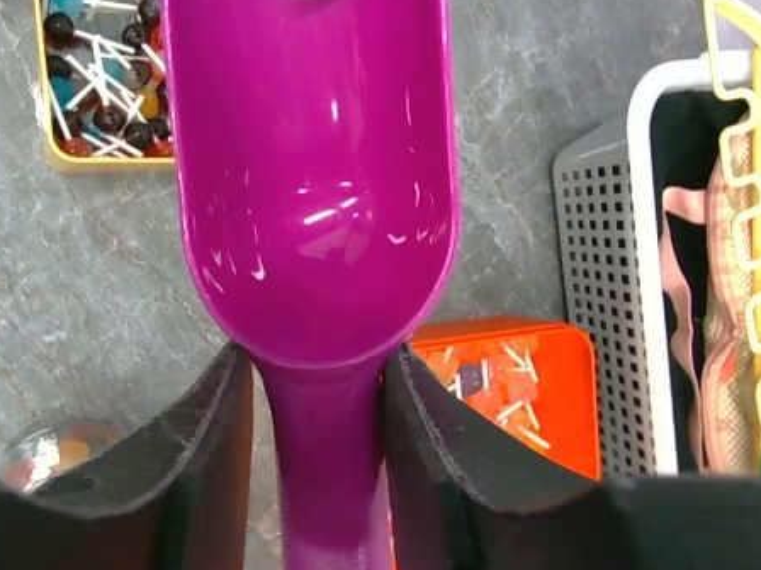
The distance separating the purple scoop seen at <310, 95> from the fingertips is 2.3 in.
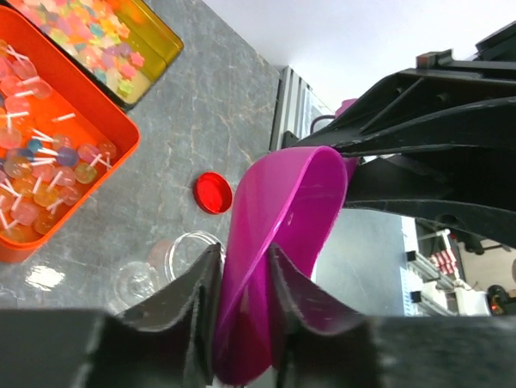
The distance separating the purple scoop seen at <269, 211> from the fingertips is 1.3 in.
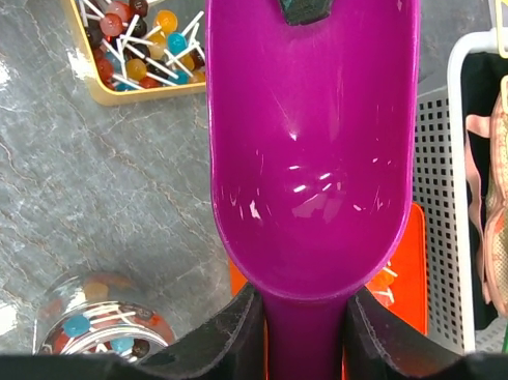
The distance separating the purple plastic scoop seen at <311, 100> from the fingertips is 2.5 in.
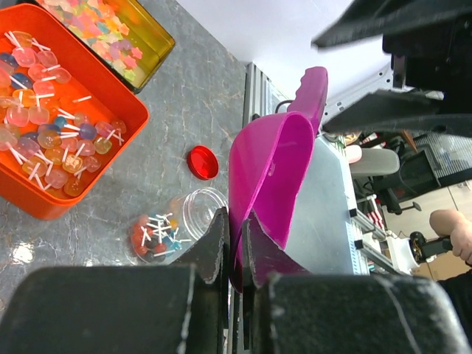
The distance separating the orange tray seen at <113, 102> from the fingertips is 13.2 in.
